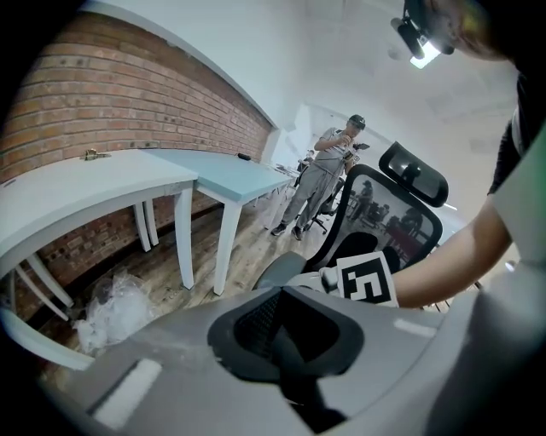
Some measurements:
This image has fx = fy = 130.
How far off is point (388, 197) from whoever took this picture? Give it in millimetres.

~423 millimetres

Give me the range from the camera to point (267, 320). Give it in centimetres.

~8 centimetres

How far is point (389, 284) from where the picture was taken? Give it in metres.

~0.10 metres

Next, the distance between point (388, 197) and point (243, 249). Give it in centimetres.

~121 centimetres

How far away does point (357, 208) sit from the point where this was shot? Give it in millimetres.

~461 millimetres

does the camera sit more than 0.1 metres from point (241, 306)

No

